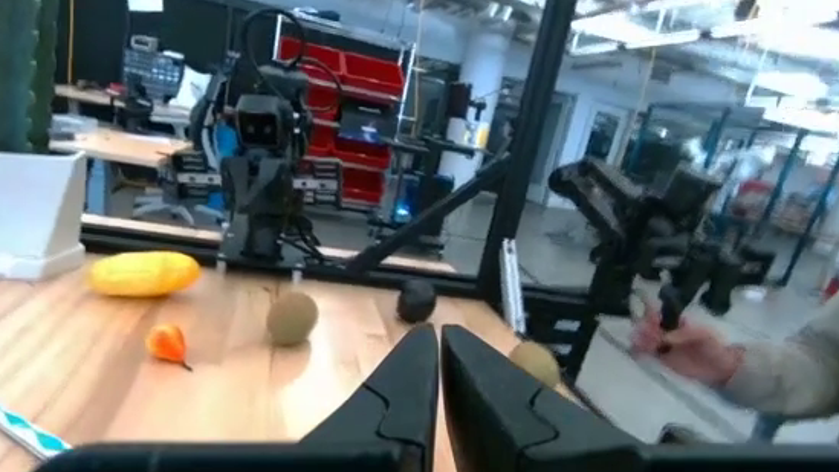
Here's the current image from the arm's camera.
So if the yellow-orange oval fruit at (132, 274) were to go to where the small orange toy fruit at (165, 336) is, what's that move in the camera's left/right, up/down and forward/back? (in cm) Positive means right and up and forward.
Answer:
(8.0, -5.6, -9.1)
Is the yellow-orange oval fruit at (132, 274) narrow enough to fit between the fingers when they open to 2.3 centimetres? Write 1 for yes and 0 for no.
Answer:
0
